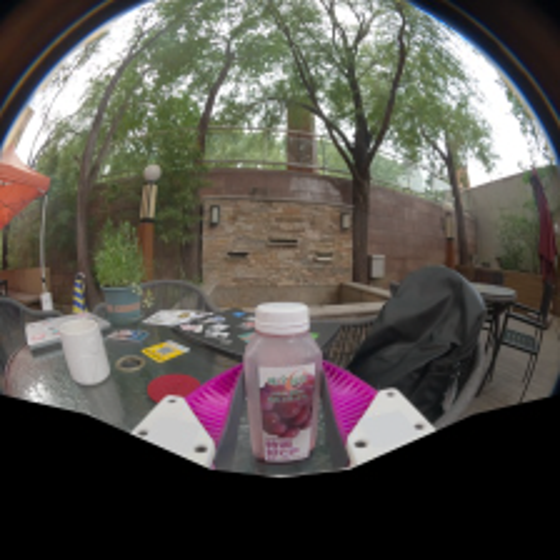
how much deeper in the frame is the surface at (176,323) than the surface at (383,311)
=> 9.6 cm
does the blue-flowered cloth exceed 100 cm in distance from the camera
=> not in this picture
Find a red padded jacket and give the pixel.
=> not in the image
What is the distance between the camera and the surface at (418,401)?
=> 29.4 cm
